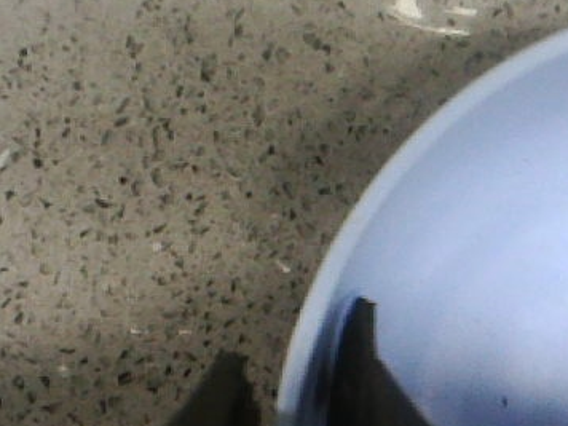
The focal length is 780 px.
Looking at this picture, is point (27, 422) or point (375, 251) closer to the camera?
point (375, 251)

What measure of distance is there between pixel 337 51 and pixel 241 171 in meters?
0.03

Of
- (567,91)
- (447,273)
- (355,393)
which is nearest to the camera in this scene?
(355,393)

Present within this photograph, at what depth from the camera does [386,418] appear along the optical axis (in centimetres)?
9.6

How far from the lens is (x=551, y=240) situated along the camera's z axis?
15.4 cm

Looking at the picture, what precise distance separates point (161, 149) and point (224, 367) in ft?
0.20

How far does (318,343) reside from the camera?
0.11 m

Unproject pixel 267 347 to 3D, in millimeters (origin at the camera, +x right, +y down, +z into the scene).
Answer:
(-3, 27, 157)

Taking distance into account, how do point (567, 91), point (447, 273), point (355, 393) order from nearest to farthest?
point (355, 393) → point (567, 91) → point (447, 273)

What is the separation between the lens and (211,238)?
6.27 inches

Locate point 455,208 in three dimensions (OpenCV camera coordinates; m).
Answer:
(0.031, -0.001, 0.142)

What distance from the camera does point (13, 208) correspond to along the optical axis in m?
0.16

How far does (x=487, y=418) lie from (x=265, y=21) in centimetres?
9.3

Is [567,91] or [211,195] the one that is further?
[211,195]

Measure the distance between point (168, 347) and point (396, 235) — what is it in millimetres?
53

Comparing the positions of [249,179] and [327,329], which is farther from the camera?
[249,179]

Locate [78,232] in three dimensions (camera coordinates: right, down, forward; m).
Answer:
(-0.041, 0.004, 0.158)

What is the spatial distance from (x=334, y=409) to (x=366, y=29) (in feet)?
0.28

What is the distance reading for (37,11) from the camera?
16.4 centimetres

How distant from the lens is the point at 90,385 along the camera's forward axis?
6.07 inches

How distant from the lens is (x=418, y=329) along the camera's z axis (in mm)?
150

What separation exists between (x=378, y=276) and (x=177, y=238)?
0.04 meters

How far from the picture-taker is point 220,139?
0.16 m
